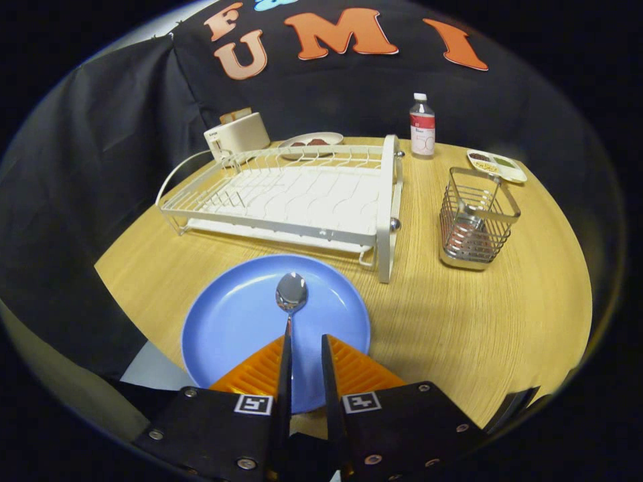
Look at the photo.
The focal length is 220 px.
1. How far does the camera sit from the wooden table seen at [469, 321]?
16 centimetres
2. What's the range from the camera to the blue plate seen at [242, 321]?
20 centimetres
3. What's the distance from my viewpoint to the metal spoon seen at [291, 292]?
21 centimetres
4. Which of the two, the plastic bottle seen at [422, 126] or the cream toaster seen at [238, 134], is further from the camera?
the cream toaster
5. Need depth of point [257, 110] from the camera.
71 centimetres
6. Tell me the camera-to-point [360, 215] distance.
31 centimetres
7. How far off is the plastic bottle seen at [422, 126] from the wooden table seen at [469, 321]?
43 centimetres
